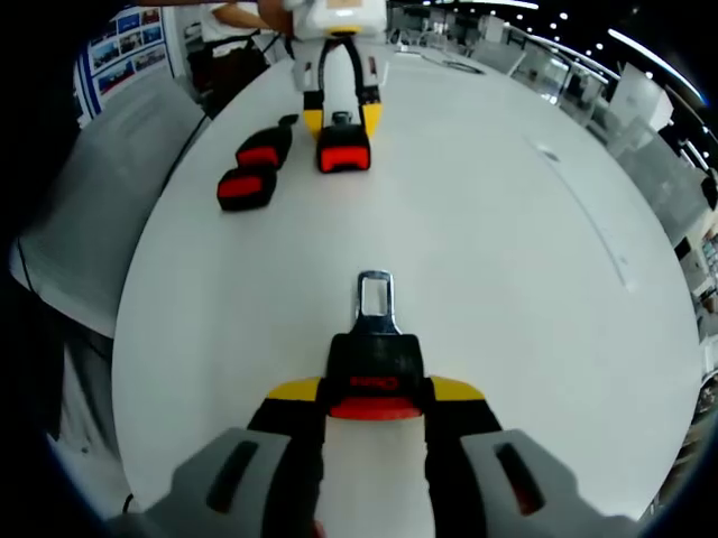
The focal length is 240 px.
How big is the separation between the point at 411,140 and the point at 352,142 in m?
0.103

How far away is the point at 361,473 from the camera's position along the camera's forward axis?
0.102m

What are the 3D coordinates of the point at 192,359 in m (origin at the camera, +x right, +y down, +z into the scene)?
(-0.125, 0.061, 0.129)

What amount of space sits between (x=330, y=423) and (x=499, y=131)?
0.451 meters

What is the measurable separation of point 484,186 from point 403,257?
5.33 inches

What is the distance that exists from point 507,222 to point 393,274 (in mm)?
129

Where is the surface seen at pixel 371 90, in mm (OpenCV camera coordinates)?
(6, -190, 191)

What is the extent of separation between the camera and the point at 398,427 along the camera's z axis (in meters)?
0.116

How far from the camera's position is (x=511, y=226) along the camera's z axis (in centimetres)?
19.1

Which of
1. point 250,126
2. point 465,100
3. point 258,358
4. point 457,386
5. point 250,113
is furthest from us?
point 465,100

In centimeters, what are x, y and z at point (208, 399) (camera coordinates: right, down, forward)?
(-10.7, 8.5, 11.7)

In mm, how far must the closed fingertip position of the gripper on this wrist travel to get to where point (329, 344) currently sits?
36

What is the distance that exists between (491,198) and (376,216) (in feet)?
0.409

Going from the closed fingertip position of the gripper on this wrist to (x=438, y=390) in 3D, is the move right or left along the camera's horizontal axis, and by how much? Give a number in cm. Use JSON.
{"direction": "right", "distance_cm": 2.6}

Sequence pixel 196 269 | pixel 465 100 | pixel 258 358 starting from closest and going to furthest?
pixel 258 358
pixel 196 269
pixel 465 100

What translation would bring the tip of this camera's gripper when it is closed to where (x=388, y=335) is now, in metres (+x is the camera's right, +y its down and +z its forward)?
(0.008, -0.028, 0.002)

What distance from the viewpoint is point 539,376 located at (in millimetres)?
127

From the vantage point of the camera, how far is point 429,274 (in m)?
0.166

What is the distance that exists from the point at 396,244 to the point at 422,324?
0.063m

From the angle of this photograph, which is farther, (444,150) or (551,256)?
(444,150)

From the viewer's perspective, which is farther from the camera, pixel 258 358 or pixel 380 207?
pixel 380 207

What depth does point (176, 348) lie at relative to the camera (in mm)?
131

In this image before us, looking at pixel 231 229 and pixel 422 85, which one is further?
pixel 422 85

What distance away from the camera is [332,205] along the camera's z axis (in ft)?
0.643

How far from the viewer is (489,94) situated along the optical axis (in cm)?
43.7

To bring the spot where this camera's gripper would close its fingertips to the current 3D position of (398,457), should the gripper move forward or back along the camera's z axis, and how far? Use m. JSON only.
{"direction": "back", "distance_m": 0.019}

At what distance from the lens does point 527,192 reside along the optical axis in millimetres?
222
